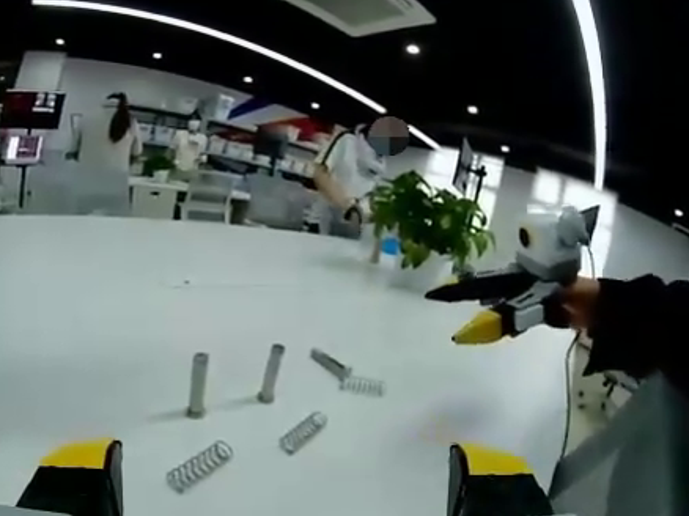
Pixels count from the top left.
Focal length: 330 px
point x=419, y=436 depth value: 30 centimetres.
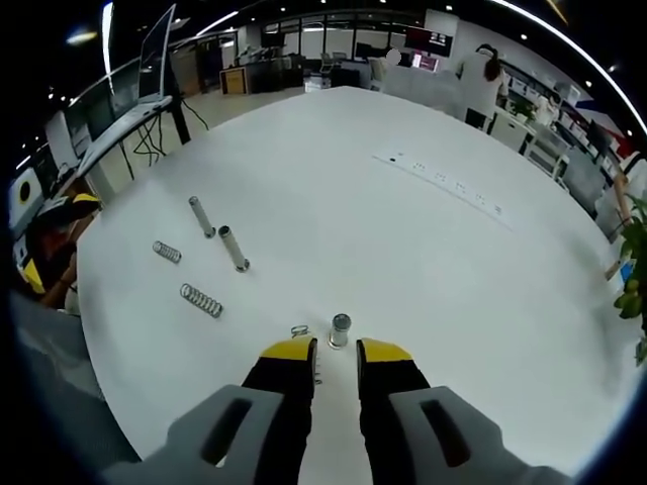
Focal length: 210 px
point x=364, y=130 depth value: 44 centimetres.
